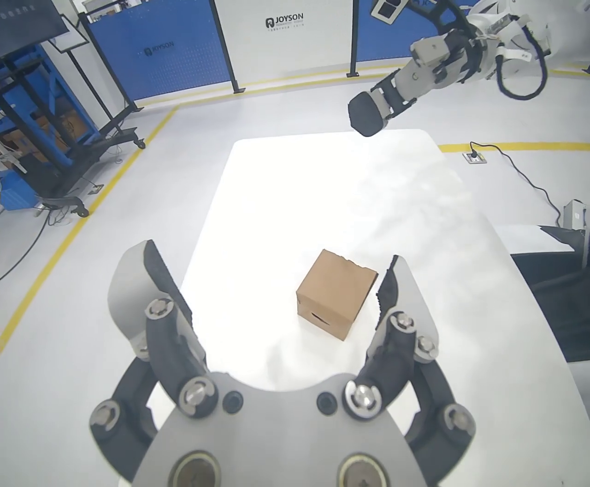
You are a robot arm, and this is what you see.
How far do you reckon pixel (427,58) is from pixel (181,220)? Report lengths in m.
1.51
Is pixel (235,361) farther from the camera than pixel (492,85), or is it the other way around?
pixel (492,85)
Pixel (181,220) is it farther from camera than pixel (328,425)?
yes
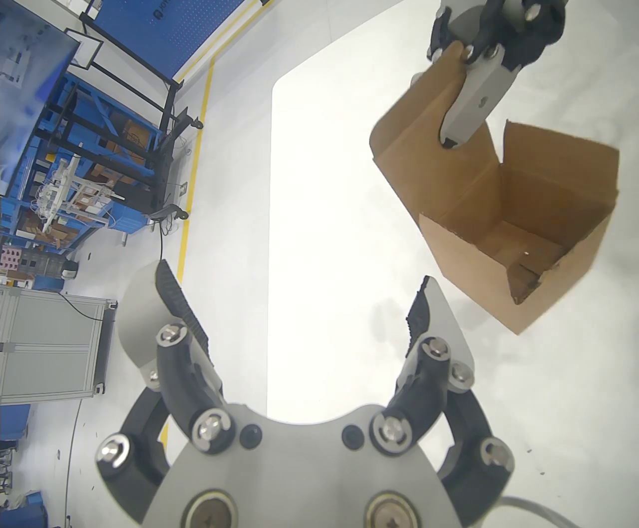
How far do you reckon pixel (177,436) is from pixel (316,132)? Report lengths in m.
1.84
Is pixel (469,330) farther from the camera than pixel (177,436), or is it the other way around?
pixel (177,436)
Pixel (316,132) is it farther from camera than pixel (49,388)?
no
